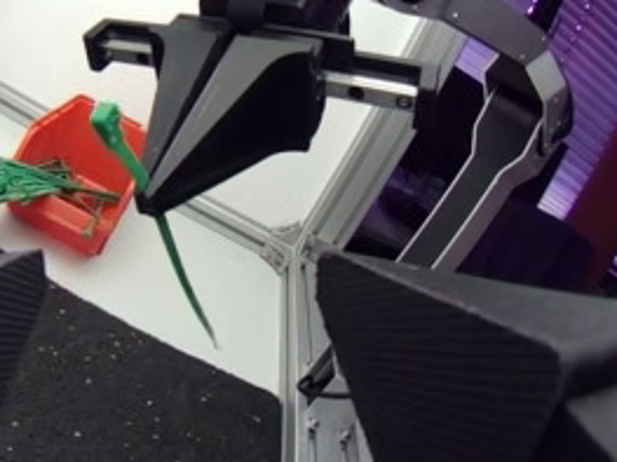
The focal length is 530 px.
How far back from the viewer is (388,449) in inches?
2.77

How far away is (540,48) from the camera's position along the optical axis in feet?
1.41

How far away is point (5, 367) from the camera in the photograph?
6.9 cm

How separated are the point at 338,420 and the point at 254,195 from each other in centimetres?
45.7

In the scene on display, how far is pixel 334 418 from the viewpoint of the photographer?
56.2 centimetres

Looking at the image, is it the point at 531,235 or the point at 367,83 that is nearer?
the point at 367,83

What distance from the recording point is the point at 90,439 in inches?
15.33

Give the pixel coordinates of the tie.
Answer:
(181, 270)

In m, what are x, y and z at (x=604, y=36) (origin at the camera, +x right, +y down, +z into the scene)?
(1.698, -0.938, 2.488)

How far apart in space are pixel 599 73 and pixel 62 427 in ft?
9.88

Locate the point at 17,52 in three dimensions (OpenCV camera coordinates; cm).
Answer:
(-49.4, -29.8, 77.4)

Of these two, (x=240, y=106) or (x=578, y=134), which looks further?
(x=578, y=134)

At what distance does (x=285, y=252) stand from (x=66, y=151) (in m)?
0.39

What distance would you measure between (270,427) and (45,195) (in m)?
0.36

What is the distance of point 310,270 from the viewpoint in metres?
0.86

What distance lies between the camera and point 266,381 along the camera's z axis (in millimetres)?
616

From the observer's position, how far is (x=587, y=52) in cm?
252.2

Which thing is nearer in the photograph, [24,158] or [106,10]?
[24,158]
